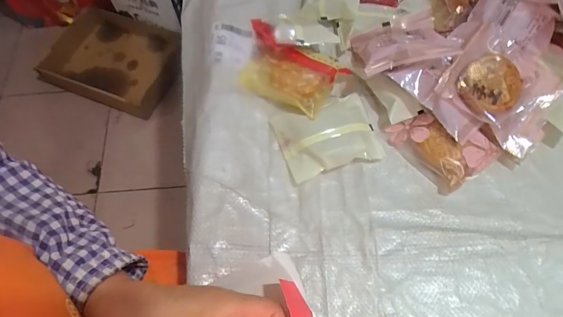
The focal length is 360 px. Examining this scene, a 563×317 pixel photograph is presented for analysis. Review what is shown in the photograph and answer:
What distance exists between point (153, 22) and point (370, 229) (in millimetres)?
1251

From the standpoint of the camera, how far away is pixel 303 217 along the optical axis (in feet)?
1.36

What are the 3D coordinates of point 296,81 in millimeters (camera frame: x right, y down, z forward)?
(19, -99, 456)

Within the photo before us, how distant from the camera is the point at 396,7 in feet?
1.70

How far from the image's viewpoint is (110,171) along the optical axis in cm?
129.2

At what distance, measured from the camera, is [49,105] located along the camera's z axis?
4.187 feet

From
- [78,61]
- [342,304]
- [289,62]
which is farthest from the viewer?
[78,61]

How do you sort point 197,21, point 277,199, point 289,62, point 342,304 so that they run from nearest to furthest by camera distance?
point 342,304 → point 277,199 → point 289,62 → point 197,21

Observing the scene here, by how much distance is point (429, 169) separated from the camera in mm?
426

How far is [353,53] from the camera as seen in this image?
0.51 metres

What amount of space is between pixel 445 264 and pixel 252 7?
0.46m

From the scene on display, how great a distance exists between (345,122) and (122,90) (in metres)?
0.98

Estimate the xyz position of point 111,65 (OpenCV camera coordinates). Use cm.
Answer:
(-66.9, -36.7, 140.3)

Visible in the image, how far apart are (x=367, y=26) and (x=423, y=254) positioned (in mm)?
303

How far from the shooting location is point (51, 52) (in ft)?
4.75

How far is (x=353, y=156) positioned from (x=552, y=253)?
0.773 feet

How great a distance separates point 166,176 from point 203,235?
0.99 m

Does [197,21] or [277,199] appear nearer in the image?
[277,199]

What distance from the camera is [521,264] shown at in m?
0.38

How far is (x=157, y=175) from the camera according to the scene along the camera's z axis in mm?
1303

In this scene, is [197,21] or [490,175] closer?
[490,175]

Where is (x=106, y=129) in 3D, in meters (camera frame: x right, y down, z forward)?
(-0.625, -0.103, 1.272)

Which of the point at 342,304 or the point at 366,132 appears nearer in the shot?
the point at 342,304
